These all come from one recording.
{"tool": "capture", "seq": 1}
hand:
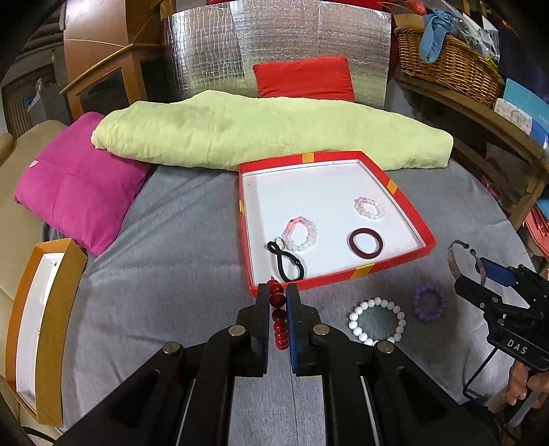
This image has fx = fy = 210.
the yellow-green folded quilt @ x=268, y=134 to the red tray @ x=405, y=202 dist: 27.8 centimetres.
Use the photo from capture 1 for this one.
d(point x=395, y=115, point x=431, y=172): 17.9 centimetres.
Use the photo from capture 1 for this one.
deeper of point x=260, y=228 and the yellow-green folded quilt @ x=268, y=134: The yellow-green folded quilt @ x=268, y=134.
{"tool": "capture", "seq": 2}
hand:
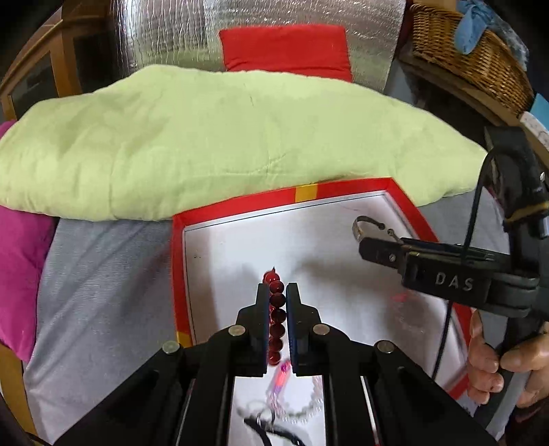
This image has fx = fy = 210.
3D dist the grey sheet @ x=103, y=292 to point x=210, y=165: 17.2 centimetres.
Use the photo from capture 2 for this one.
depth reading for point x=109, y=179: 13.7 centimetres.
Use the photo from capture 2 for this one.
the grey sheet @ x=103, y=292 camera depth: 16.0 centimetres.
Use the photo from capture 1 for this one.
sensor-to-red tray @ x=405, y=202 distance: 29.8 centimetres.
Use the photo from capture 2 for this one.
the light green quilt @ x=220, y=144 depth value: 17.0 centimetres.
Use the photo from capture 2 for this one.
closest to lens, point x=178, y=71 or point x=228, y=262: Point x=228, y=262.
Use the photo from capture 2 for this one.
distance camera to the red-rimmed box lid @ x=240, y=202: 20.6 centimetres.
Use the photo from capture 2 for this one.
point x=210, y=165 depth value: 16.9 centimetres.
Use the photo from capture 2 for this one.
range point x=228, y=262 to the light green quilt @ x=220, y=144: 10.9 centimetres.
